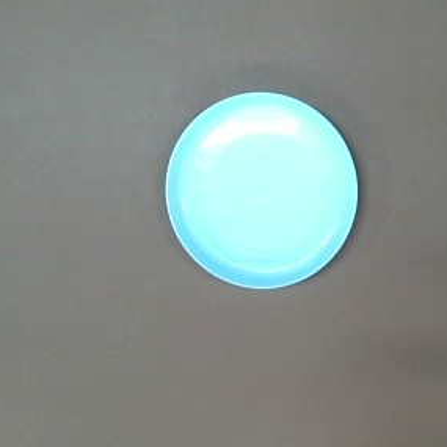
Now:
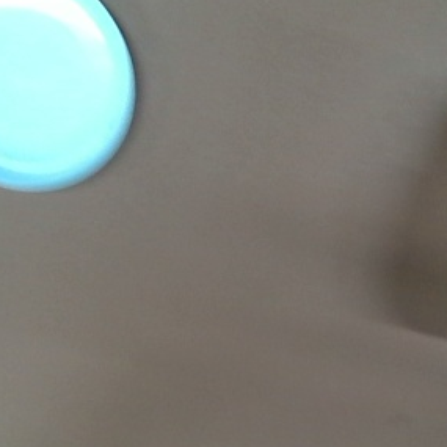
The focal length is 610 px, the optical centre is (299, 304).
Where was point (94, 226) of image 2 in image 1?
[344, 308]
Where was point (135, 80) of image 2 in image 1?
[356, 167]
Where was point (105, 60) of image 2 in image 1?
[328, 158]
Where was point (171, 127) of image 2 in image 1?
[397, 201]
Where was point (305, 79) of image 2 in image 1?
out of view
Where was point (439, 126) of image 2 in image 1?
out of view
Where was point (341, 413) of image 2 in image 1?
out of view
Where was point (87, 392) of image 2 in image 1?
out of view
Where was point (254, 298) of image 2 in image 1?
out of view
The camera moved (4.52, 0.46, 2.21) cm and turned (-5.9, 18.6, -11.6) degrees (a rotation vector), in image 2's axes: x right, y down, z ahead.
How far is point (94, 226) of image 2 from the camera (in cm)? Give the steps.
In image 1: (344, 308)
Lens distortion: small
With the camera's turn undone = (344, 308) rotated by (5.9, -18.6, 11.6) degrees = (148, 233)
Disparity in x = 148 − 94 = 54 px
Pixels from centre = 148 − 299 = -151 px
Depth = (focal length × move right − pixels from centre × move ahead) ÷ disparity = (610 × 4.52 − (-151) × 2.21) ÷ 54 = (2757.2 − (-333.71)) ÷ 54 = 3090.91 ÷ 54 = 57.2 cm
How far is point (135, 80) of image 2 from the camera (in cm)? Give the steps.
In image 1: (356, 167)
Lens distortion: small
With the camera's turn undone = (356, 167) rotated by (5.9, -18.6, 11.6) degrees = (190, 91)
Disparity in x = 190 − 135 = 55 px
Pixels from centre = 190 − 299 = -109 px
Depth = (focal length × move right − pixels from centre × move ahead) ÷ disparity = (610 × 4.52 − (-109) × 2.21) ÷ 55 = (2757.2 − (-240.89)) ÷ 55 = 2998.09 ÷ 55 = 54.5 cm
